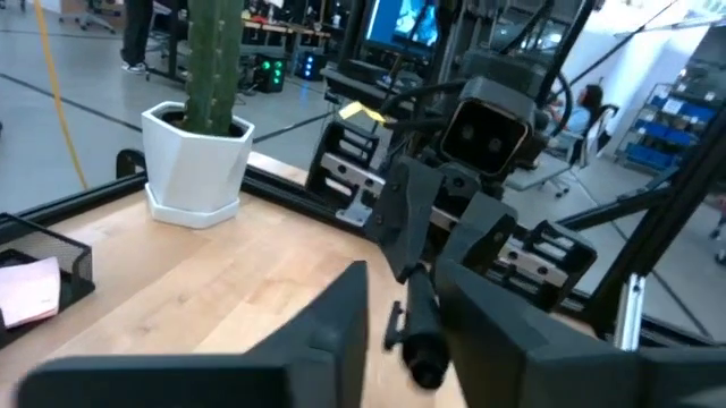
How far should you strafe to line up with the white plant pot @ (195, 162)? left: 9 in
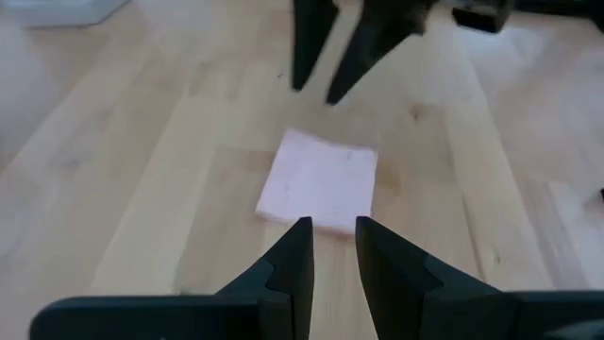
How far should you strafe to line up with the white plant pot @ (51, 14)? left: 10 in
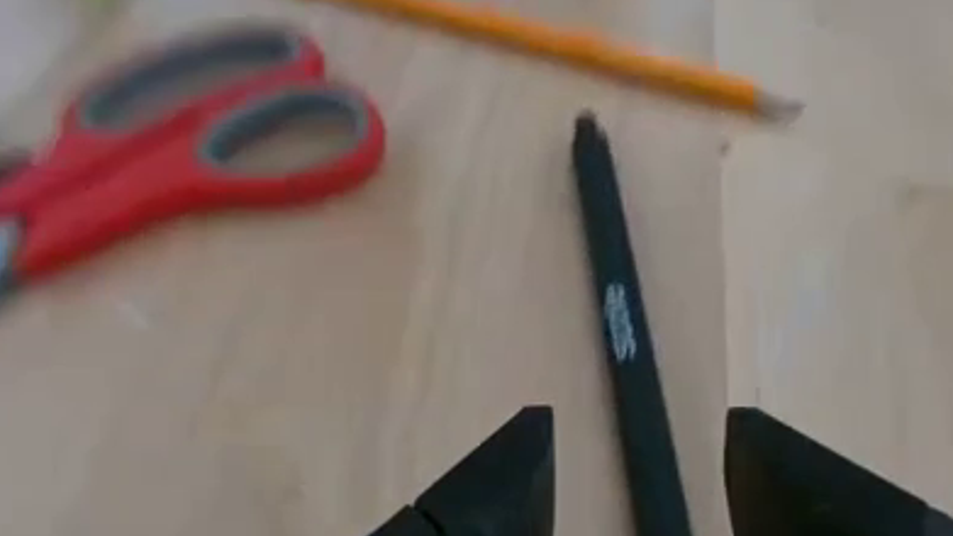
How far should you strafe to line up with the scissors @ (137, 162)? left: 4 in
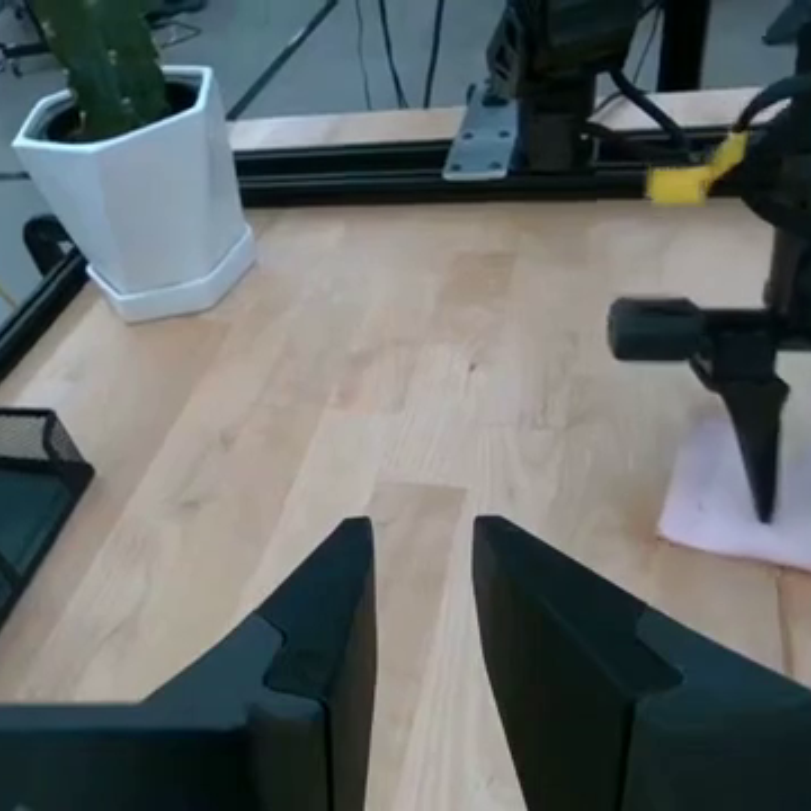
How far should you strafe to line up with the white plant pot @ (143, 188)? left: 6 in
